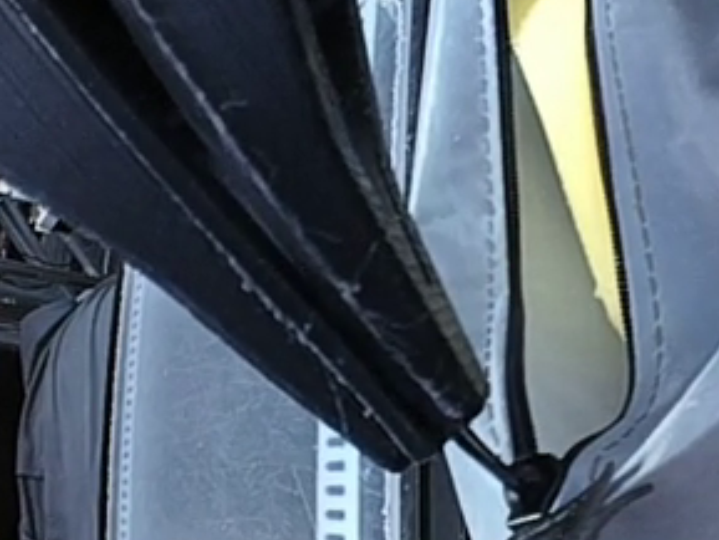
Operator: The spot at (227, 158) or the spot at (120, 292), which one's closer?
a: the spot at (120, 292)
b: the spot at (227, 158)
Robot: b: the spot at (227, 158)
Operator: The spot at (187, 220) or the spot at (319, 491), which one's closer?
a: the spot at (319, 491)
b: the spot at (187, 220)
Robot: b: the spot at (187, 220)
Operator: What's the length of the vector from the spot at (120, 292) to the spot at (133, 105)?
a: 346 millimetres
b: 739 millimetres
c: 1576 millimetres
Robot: b: 739 millimetres
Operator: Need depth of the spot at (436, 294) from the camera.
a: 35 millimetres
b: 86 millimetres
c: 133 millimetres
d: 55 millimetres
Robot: b: 86 millimetres
